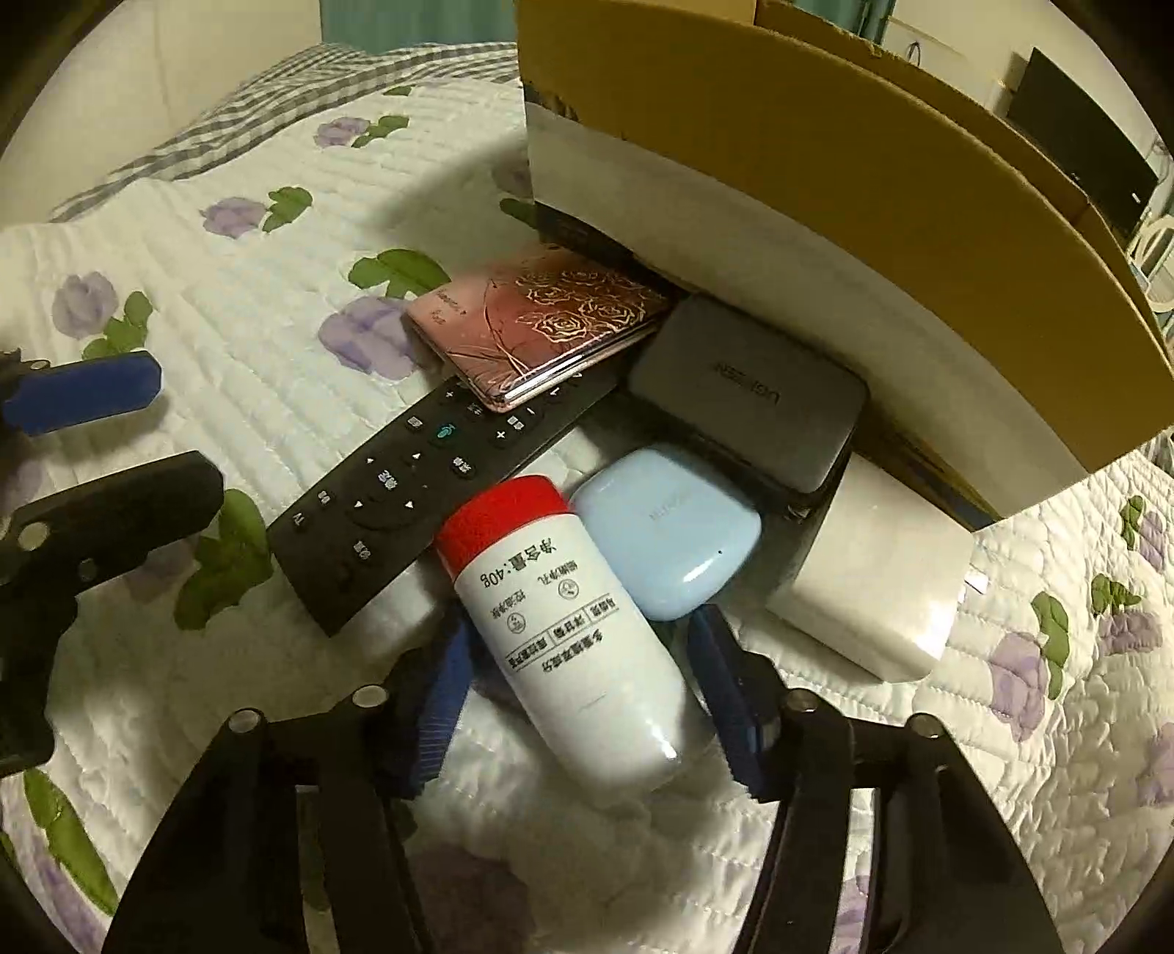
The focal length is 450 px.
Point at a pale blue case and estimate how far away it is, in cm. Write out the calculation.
Position in the image: (666, 521)
Edge pixels: (626, 455), (718, 589)
Size in pixels = √((718 − 626)² + (589 − 455)²) = 163 px
True size ≈ 4.4 cm
Distance = focal length × true size / size in pixels = 450 × 4.4 / 163 = 12.1 cm
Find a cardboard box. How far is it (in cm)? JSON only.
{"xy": [776, 164], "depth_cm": 7.7}
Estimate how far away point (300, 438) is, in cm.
12.2
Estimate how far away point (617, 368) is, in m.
0.131
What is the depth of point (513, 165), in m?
0.186
